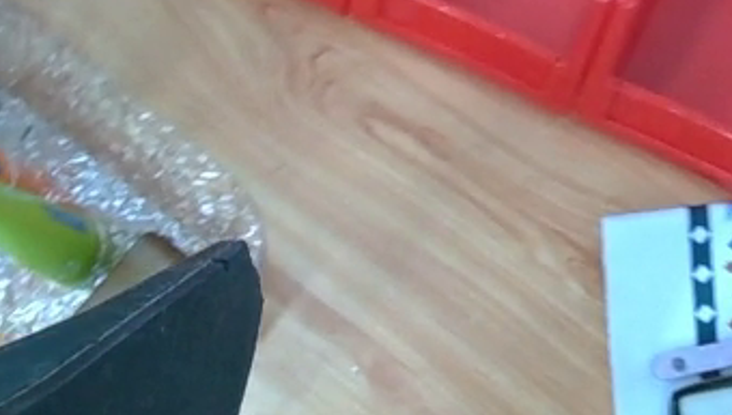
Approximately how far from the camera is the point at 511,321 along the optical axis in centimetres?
43.6

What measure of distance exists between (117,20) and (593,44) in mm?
256

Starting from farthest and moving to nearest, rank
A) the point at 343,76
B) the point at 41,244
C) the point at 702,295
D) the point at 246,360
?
the point at 343,76 → the point at 702,295 → the point at 41,244 → the point at 246,360

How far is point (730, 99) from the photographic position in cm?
44.3

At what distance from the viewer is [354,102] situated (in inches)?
18.78

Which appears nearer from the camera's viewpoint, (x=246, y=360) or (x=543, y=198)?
(x=246, y=360)

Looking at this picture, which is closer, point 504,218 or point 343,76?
point 504,218

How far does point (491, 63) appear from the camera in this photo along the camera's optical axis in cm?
43.5

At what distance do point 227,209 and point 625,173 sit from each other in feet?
0.644

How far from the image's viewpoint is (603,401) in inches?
16.50

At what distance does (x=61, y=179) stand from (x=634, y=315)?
10.14 inches

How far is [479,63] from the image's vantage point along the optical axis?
17.18 inches

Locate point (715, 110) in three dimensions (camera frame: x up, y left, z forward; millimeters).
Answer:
(48, -176, 442)

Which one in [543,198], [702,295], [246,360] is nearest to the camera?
[246,360]

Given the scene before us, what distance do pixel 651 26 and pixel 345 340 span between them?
0.721 feet

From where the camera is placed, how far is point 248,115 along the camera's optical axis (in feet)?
1.588

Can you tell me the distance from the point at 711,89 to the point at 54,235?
0.306 meters

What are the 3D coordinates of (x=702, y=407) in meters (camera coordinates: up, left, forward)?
(-0.088, -0.147, 0.390)

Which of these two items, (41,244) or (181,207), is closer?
(41,244)

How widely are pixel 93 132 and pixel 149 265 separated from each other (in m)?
0.138

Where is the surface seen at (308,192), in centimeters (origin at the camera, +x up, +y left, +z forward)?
(0.8, 2.6, 46.8)

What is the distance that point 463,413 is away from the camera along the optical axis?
42.9 centimetres

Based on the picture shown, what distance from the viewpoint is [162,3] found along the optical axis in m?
0.509
